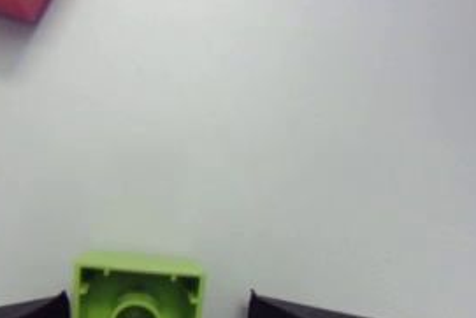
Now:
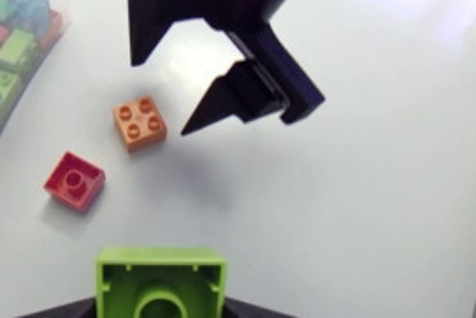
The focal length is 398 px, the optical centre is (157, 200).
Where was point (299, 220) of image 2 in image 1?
[464, 34]
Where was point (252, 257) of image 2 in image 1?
[408, 97]
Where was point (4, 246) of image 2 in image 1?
out of view
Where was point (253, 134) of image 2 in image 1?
out of view
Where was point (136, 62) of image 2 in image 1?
out of view
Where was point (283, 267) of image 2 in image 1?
[456, 121]
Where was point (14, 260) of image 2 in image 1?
out of view
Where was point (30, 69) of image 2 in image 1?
out of view
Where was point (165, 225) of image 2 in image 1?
[229, 26]
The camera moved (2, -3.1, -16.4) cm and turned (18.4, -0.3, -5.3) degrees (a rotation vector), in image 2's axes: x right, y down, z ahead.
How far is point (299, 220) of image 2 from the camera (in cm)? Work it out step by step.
Same point in image 1: (464, 34)
Lens distortion: too large to triangulate
Estimated depth ≈ 29.1 cm
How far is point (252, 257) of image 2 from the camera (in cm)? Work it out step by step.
Same point in image 1: (408, 97)
Lens distortion: too large to triangulate
Estimated depth ≈ 28.3 cm
